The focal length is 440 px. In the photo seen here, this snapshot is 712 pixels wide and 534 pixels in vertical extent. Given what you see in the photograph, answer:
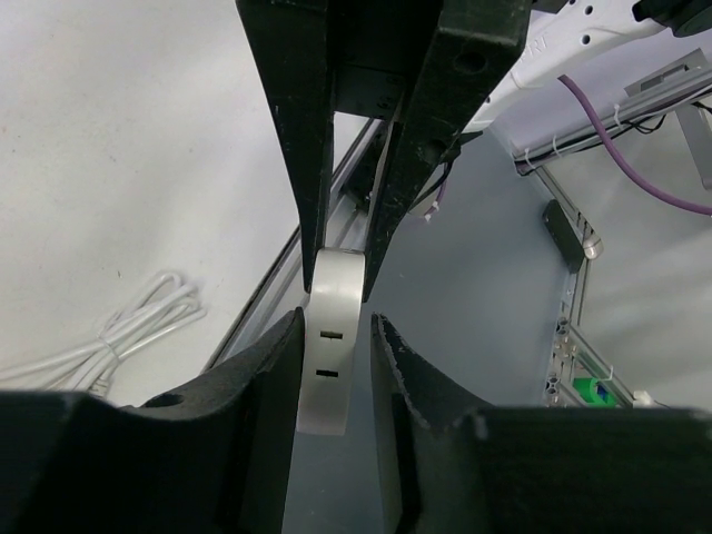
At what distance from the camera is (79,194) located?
37.4cm

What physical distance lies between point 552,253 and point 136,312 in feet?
2.486

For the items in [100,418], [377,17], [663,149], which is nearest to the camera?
[100,418]

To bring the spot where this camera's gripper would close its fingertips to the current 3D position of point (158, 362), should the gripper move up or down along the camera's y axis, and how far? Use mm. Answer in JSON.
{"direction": "down", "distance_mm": 64}

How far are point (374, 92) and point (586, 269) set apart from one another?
908 millimetres

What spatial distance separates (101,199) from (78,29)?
16.6cm

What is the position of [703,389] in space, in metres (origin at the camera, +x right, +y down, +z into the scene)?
(0.965, 0.332, 1.189)

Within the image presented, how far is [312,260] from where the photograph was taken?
16.6 cm

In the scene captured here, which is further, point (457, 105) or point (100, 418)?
point (457, 105)

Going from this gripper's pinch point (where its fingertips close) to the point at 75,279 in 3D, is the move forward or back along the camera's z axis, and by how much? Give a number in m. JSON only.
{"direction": "forward", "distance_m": 0.210}

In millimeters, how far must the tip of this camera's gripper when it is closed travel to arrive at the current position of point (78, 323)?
302

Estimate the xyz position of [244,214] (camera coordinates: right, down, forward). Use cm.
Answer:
(-11.8, -6.0, 46.6)

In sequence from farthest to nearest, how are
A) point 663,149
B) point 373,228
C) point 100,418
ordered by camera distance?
point 663,149 → point 373,228 → point 100,418

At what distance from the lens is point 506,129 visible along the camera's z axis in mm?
830

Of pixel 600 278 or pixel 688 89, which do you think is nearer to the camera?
pixel 688 89

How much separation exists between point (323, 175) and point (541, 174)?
2.792 feet

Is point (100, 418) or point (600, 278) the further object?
point (600, 278)

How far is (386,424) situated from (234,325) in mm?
386

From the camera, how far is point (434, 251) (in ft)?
2.099

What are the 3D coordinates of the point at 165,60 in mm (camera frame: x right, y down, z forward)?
(-196, -217, 448)

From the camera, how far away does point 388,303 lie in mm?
565

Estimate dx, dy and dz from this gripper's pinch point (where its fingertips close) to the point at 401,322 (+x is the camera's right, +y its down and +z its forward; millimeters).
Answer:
(67, 51, 422)

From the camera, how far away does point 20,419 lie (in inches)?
1.32

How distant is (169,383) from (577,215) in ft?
2.945

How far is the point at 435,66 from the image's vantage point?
0.104 metres

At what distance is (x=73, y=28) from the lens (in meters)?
0.400

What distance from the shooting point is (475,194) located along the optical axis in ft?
2.419
